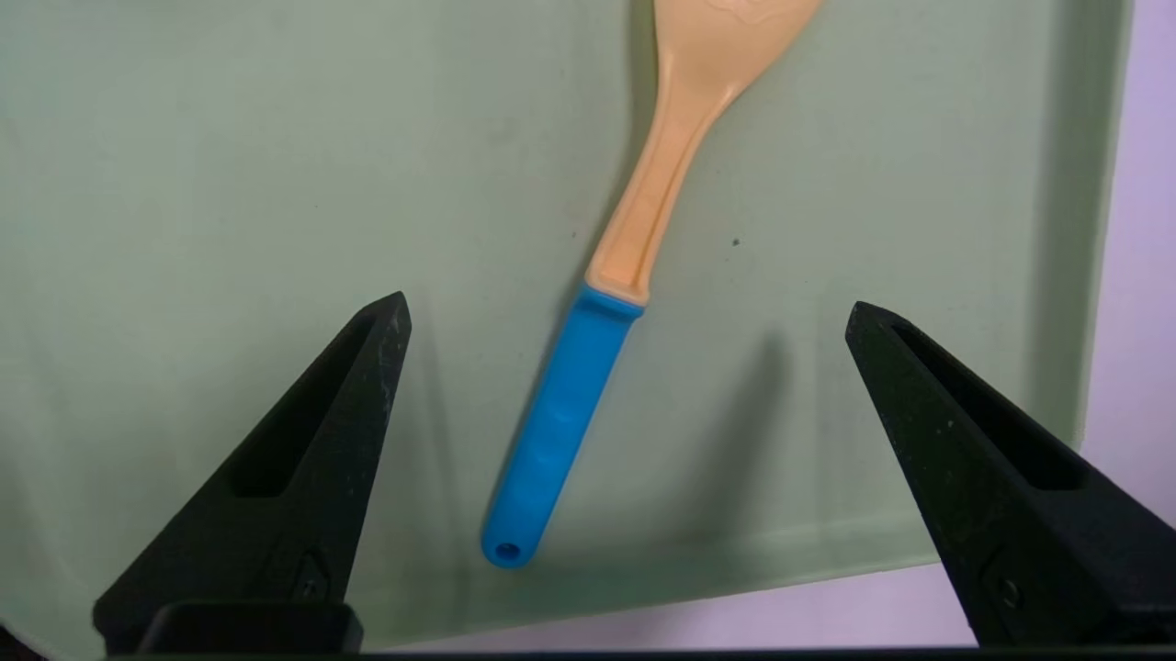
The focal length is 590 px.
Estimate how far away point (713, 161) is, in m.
0.141
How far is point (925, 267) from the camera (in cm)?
15.1
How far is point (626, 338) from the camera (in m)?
0.148
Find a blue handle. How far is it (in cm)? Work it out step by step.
Position in the image: (602, 315)
Edge pixels: (528, 417), (580, 441)
Size in the image = sqrt((580 - 528)^2 + (441 - 417)^2) = 57 px
Physical size: about 1.4 cm
Distance = focal length * physical size / size in the image = 590 * 1.4 / 57 = 14.5 cm
